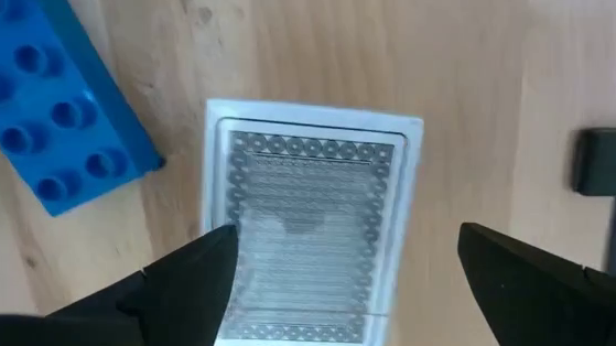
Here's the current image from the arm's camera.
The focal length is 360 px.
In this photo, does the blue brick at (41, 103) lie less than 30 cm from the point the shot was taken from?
yes

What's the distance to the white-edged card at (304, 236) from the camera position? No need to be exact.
11 cm

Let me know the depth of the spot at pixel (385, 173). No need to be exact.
11 cm

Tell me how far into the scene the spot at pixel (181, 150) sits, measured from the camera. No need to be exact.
13 cm

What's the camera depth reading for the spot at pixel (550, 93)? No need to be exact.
13 cm

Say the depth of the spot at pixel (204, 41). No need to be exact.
12 cm

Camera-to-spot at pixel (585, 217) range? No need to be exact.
14 cm

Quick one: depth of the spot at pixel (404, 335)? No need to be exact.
15 cm

